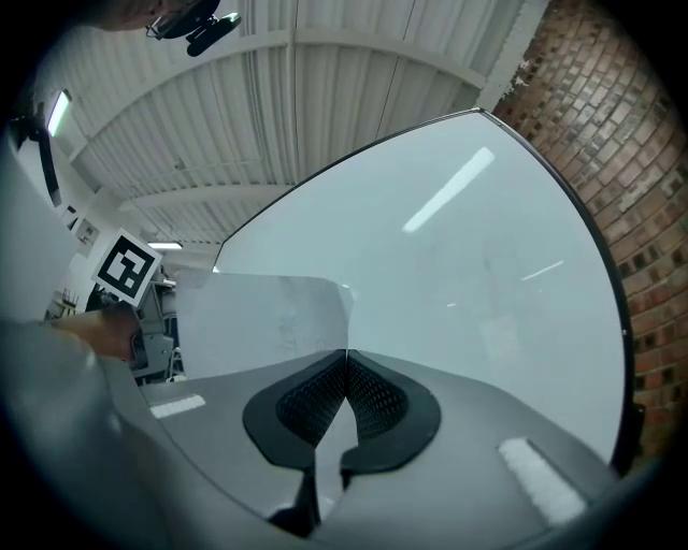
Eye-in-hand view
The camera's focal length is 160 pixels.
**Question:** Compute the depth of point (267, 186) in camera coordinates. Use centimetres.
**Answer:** 174.5

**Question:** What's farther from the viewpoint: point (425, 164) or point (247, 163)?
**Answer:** point (247, 163)

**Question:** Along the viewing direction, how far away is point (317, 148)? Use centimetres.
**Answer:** 137.4

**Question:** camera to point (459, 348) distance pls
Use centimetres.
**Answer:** 12.8

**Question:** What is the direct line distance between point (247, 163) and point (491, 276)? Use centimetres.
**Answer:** 218.0

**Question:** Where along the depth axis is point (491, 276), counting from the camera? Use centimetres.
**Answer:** 13.3

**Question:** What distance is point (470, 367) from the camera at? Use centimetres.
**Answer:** 11.8

